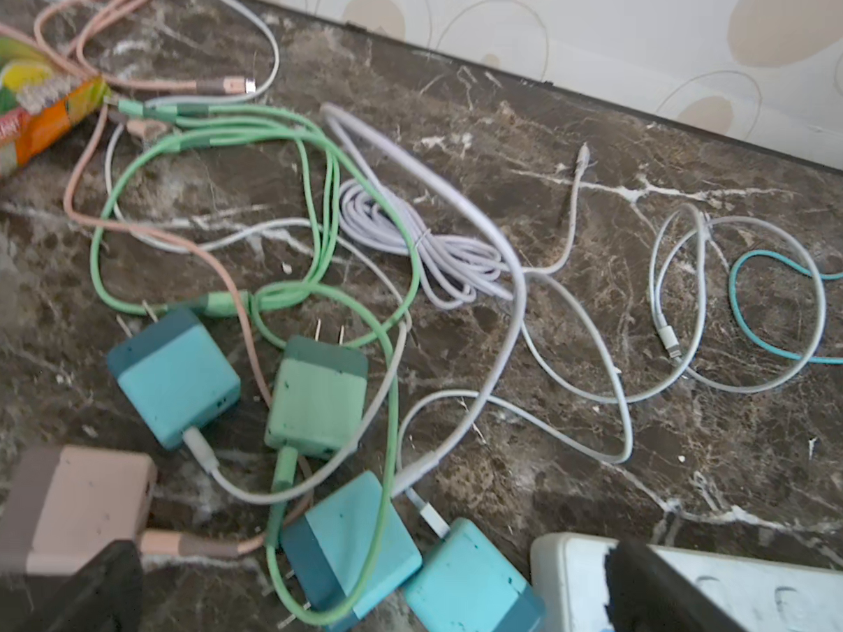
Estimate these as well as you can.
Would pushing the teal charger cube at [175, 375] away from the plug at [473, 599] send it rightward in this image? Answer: no
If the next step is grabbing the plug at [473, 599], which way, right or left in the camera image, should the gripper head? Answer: right
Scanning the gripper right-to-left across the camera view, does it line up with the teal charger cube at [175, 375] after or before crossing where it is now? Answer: after
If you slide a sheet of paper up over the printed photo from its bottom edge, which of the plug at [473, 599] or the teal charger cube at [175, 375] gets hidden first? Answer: the plug
